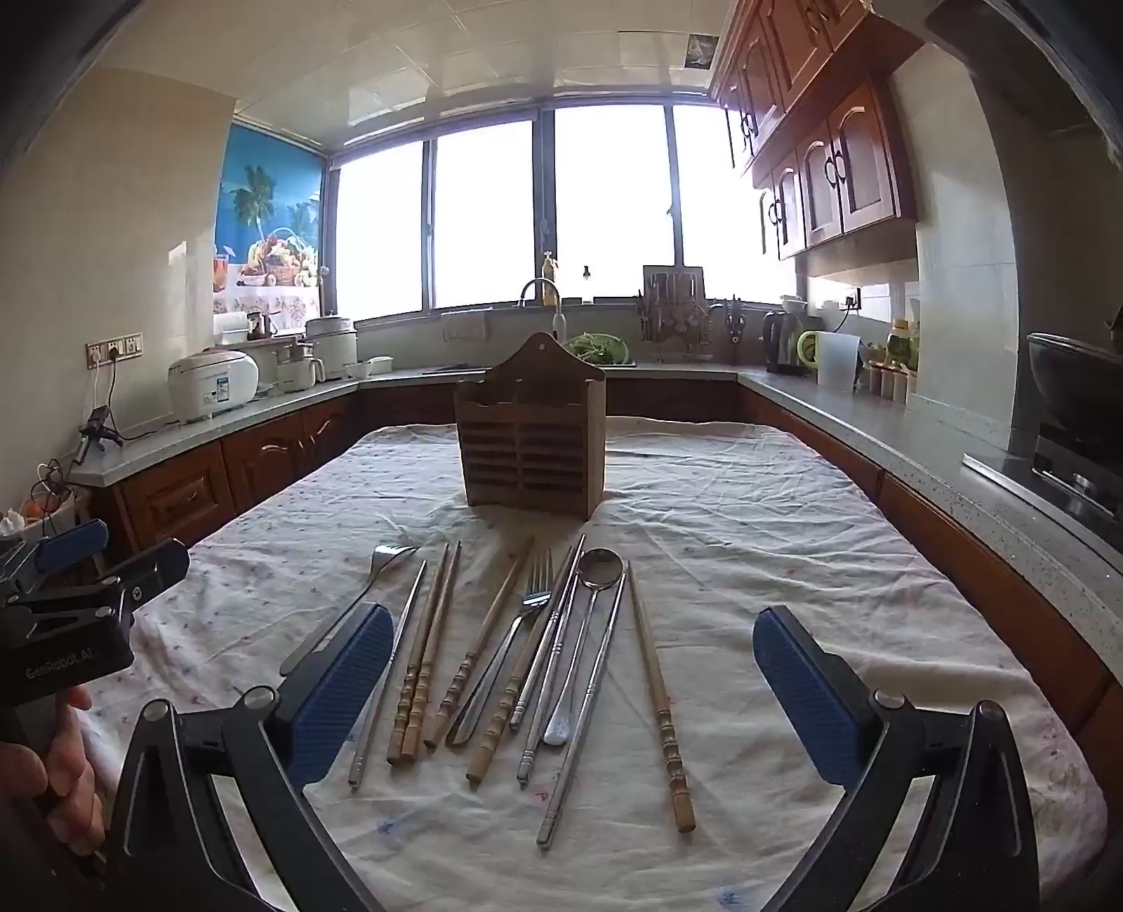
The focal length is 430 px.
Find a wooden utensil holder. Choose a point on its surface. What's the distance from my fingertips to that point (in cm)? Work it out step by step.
Where the fingertips would meet: pixel (574, 600), depth ≈ 12.9 cm
Wooden utensil holder: pixel (528, 422), depth ≈ 42.3 cm
Forward = object depth - fingertip depth = 42.3 - 12.9 = 29.4 cm
Right of the fingertips ≈ -4.3 cm
Down from the fingertips ≈ -9.5 cm
Straight-line distance = √(forward² + right² + down²) = √(29.4² + (-4.3)² + (-9.5)²) = 31.2 cm
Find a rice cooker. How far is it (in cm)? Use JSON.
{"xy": [216, 381], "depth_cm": 102.7}
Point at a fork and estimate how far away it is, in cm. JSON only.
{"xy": [540, 574], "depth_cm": 33.7}
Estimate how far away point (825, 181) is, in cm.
93.3
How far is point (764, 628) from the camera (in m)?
0.099
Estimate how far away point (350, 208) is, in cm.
197.9
